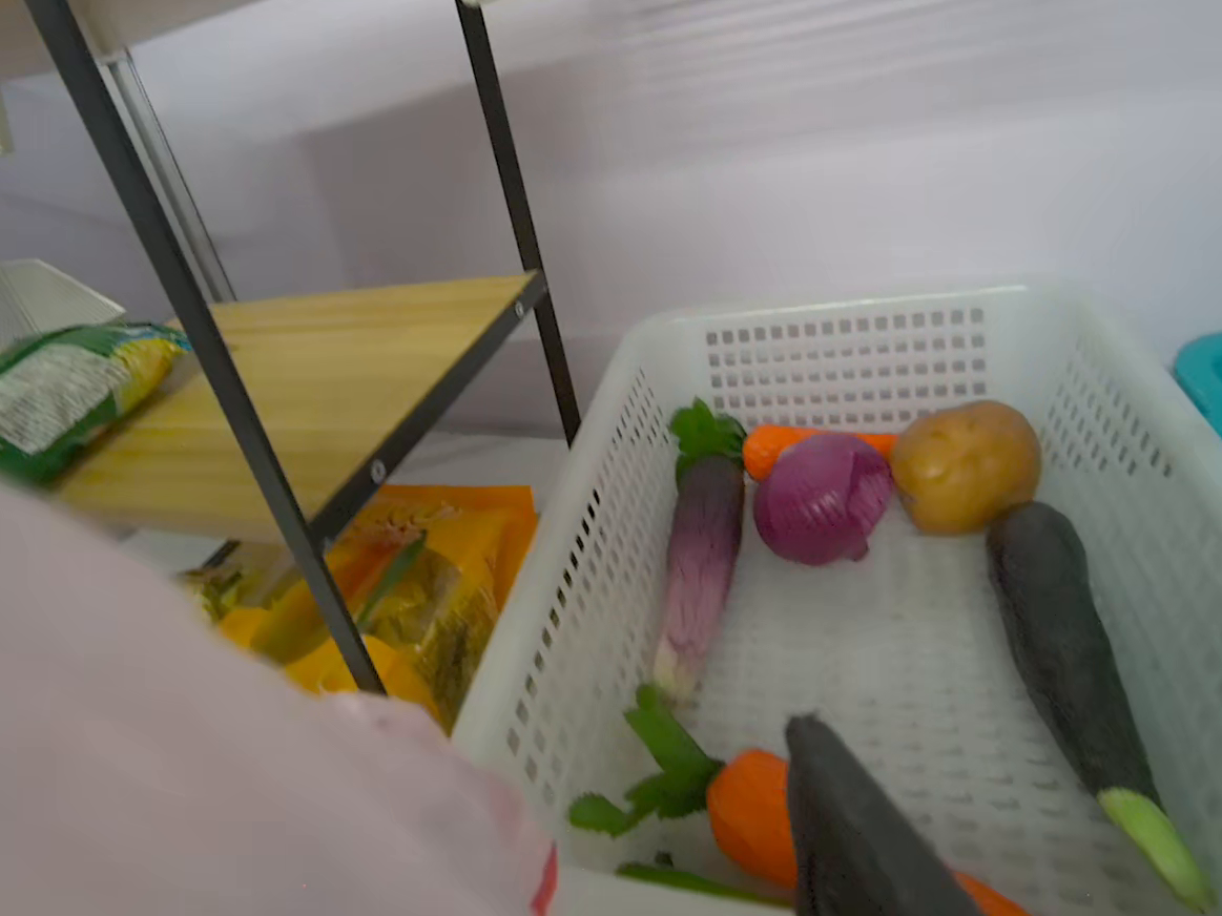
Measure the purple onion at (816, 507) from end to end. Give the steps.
True size ≈ 6.9 cm
Edges: (793, 561), (850, 433)
Size in the image = √((850 - 793)² + (561 - 433)²) = 140 px
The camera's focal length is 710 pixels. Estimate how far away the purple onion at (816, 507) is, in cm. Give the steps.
Depth = focal length · true size / size in the image = 710 · 6.9 / 140 = 35.0 cm
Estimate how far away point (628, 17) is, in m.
0.44
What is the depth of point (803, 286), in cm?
47.1
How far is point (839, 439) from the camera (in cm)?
37.5
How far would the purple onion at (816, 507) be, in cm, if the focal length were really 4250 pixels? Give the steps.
Depth = focal length · true size / size in the image = 4250 · 6.9 / 140 = 209.5 cm
